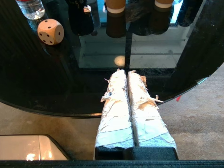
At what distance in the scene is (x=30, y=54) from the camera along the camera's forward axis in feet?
1.298

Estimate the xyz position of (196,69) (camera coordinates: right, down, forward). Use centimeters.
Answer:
(20.2, -3.4, 35.4)

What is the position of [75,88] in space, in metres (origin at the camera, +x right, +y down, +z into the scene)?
(-0.081, 0.010, 0.334)

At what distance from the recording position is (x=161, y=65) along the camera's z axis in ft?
1.197

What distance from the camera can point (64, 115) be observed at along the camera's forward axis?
11.74 inches

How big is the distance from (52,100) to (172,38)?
0.351 metres

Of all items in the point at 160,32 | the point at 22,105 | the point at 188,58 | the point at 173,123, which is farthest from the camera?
the point at 173,123

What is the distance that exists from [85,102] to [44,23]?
23.2cm

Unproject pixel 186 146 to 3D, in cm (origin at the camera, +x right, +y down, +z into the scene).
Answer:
(32.9, 27.5, 65.3)

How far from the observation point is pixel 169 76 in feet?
1.138

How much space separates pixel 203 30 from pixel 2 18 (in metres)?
0.622

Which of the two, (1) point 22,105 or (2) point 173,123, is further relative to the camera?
(2) point 173,123

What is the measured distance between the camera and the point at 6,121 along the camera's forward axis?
74.7 cm

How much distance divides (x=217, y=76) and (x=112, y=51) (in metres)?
0.754

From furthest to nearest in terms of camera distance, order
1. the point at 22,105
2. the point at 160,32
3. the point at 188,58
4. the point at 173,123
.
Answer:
the point at 173,123 > the point at 160,32 > the point at 188,58 > the point at 22,105

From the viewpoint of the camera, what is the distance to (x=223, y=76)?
2.767 ft

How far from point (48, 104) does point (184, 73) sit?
31.3 cm

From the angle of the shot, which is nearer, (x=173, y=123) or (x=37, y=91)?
(x=37, y=91)

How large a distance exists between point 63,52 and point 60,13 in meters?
0.179

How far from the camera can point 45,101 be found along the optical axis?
0.317m

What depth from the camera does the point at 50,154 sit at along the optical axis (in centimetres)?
43.8

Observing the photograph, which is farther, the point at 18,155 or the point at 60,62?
the point at 18,155

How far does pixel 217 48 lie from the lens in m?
0.388
